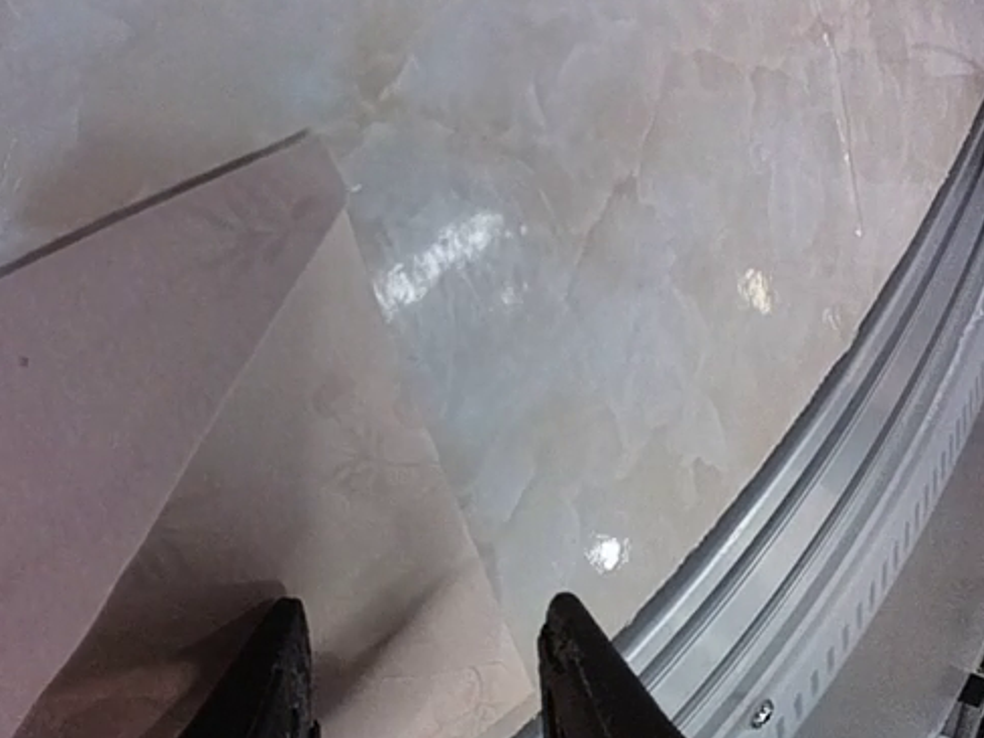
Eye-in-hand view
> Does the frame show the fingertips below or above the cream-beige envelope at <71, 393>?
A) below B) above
A
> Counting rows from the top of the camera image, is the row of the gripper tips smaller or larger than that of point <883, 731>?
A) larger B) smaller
B
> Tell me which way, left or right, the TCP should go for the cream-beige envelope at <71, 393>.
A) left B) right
A
